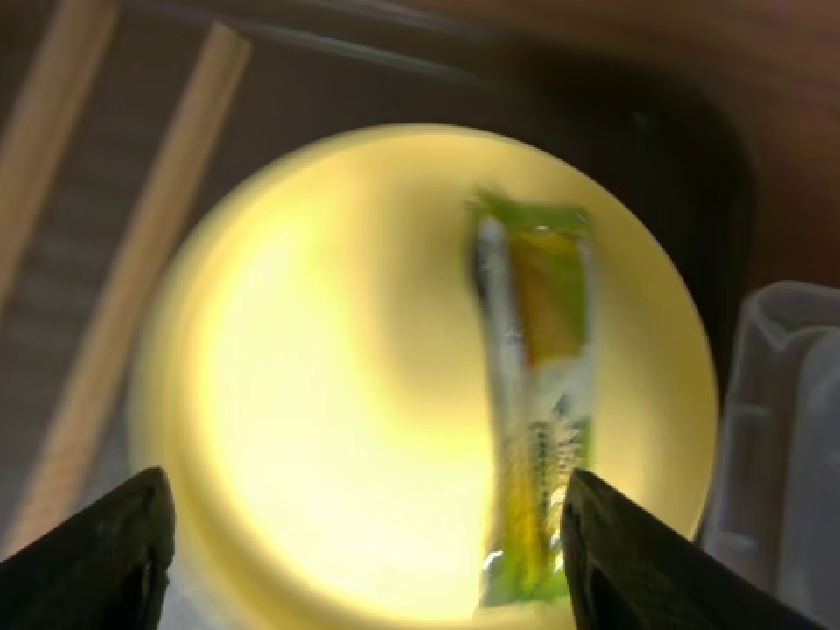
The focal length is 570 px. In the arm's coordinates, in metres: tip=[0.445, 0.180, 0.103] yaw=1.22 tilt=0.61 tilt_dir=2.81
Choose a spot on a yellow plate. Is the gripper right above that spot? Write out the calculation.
Yellow plate: pixel (314, 405)
Going straight down, the gripper lands at: (364, 466)
Offset right in the picture ≈ -0.017 m
Offset up in the picture ≈ 0.021 m
Picture right, in the arm's axes = (cos(yaw), sin(yaw)) = (cos(1.22), sin(1.22)) = (0.344, 0.939)
Picture up, in the arm's axes = (-sin(yaw), cos(yaw)) = (-0.939, 0.344)
Move = offset right × picture right + offset up × picture up = -0.017 × (0.344, 0.939) + 0.021 × (-0.939, 0.344) = (-0.026, -0.009) m
New position = tip + move = (0.445, 0.180) + (-0.026, -0.009) = (0.419, 0.171) m
Distance to move = √((-0.026)² + (-0.009)²) = 0.028 m
Lined up (within 0.02 m)? 0.028 ≥ 0.02, so no
